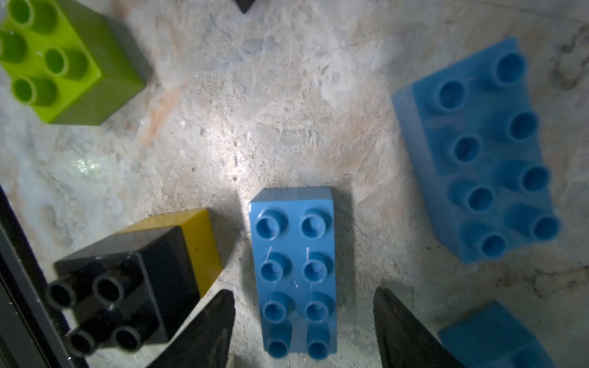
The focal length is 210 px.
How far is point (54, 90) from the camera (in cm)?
7.4
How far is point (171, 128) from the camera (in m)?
0.09
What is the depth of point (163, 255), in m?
0.07
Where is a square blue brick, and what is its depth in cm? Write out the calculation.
Location: (291, 213)
Opposite edges: (255, 275), (334, 272)
Size in the image = sqrt((334 - 255)**2 + (275 - 272)**2) = 79 px
Actual size ~ 3.0 cm
Depth = focal length * actual size / size in the image = 210 * 3.0 / 79 = 8.0 cm
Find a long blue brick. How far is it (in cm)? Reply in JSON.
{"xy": [489, 340], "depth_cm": 8.6}
